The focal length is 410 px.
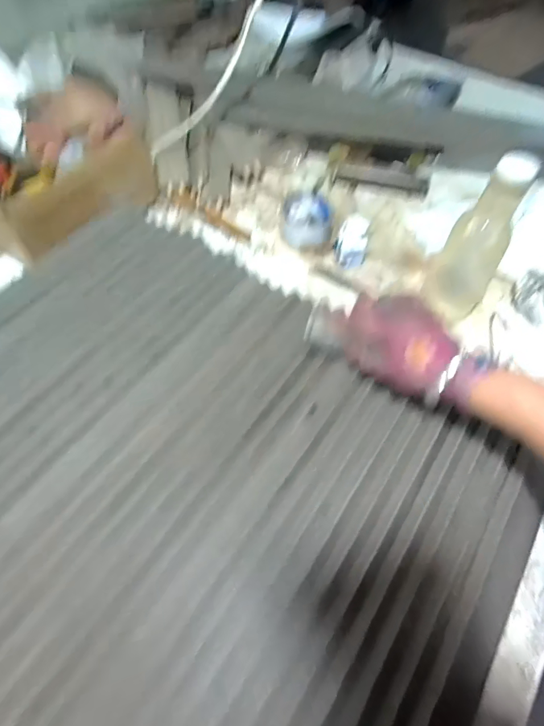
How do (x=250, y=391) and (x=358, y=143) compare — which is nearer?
(x=250, y=391)

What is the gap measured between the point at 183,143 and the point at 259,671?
0.753 meters

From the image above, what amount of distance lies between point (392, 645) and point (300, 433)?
0.198 m

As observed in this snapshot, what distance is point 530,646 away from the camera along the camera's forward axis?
380 millimetres

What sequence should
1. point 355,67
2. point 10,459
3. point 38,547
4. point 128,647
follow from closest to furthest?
1. point 128,647
2. point 38,547
3. point 10,459
4. point 355,67

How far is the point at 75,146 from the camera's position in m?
0.597

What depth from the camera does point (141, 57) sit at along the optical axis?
83.0cm

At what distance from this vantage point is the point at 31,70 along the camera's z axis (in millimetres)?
633

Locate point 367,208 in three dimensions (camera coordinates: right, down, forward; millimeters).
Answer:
(179, -288, 769)

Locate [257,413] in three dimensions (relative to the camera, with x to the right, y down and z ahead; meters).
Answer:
(-0.016, 0.055, 0.449)

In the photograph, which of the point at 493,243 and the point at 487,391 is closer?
the point at 487,391

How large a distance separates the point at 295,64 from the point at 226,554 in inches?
34.86

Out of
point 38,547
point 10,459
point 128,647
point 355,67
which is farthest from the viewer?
point 355,67

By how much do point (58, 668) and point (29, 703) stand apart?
0.027 m

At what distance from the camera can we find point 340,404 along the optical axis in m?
0.452

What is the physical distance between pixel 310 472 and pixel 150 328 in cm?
25.1

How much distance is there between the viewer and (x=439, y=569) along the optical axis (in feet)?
1.216

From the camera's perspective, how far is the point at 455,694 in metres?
0.333

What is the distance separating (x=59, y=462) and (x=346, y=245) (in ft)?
1.557

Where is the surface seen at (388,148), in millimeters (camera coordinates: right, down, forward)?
(224, -410, 789)

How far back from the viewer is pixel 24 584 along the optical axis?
1.185 ft

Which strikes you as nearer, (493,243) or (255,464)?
(255,464)

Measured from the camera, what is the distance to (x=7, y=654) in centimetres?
33.6
